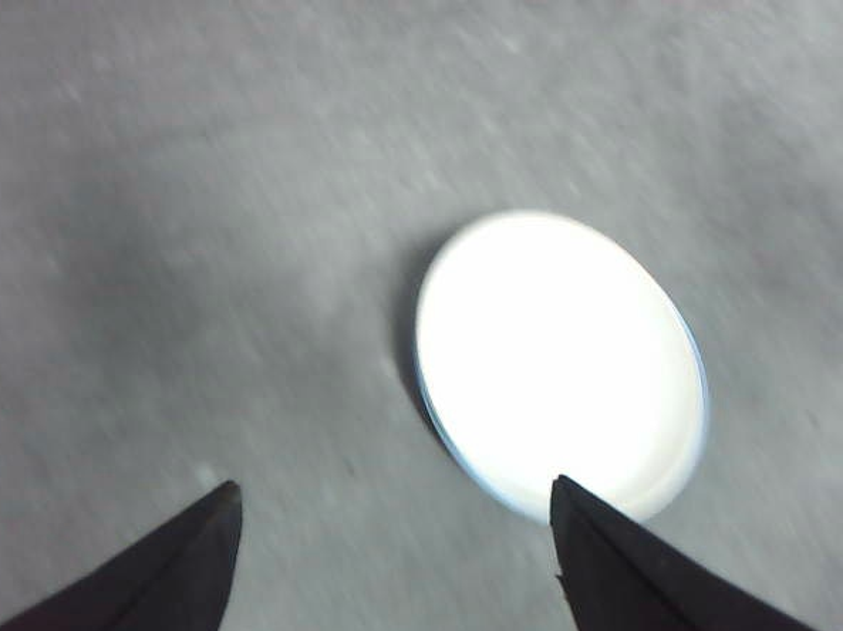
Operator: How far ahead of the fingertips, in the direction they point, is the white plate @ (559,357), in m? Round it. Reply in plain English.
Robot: Counting only the direction the gripper points, the white plate @ (559,357) is ahead of the jaw tips by 0.30 m.
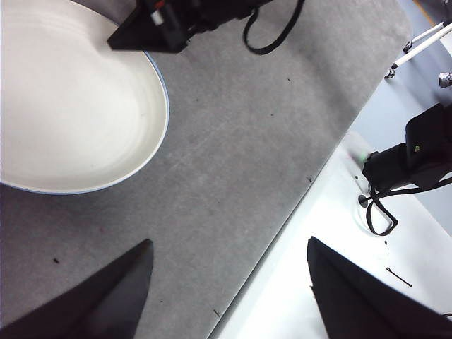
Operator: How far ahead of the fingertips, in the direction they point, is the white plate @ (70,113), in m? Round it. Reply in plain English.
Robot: Counting only the direction the gripper points, the white plate @ (70,113) is ahead of the jaw tips by 0.20 m.
